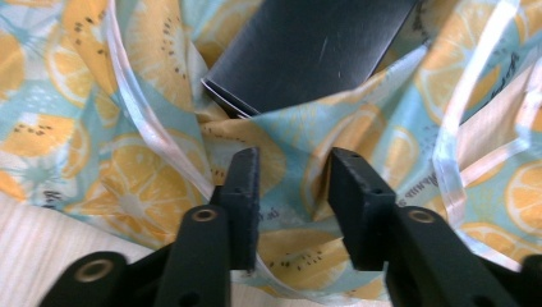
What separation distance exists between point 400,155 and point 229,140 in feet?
0.22

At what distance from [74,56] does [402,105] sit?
0.16m

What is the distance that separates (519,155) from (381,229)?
0.395 ft

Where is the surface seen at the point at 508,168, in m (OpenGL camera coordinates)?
(0.122, -0.007, -0.142)

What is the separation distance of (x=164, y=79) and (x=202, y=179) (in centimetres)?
3.8

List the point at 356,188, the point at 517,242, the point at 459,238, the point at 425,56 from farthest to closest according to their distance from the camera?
the point at 517,242, the point at 425,56, the point at 356,188, the point at 459,238

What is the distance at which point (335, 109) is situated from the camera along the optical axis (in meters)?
0.10

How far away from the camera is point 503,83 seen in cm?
14.2

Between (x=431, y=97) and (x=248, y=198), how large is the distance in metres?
0.08

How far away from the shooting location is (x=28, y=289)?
135mm

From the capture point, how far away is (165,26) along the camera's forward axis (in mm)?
105

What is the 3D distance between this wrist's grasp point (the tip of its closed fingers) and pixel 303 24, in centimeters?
6.6

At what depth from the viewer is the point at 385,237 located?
7.5 centimetres

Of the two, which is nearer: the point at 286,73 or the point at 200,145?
the point at 200,145

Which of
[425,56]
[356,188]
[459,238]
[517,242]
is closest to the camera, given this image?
[459,238]

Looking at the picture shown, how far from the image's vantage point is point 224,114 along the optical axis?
11.3cm

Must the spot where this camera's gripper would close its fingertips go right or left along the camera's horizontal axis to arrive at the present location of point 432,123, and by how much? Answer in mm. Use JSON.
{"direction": "right", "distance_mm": 55}

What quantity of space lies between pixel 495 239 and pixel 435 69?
0.09 metres

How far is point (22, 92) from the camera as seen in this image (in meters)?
0.14

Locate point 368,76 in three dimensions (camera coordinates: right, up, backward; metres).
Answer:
(0.037, 0.029, -0.105)

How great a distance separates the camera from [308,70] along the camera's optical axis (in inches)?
4.74

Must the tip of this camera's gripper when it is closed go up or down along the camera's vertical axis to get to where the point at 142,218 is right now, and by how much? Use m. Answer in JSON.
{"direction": "down", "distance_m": 0.020}

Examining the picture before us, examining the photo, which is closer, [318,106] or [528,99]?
[318,106]

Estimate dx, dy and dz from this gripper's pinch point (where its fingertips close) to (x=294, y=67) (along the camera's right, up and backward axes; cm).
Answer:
(0.1, 4.5, -0.7)

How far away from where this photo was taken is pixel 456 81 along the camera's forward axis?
0.355ft

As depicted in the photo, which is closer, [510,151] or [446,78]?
[446,78]

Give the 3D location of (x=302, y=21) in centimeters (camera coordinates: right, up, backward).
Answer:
(1.4, 6.0, -12.4)
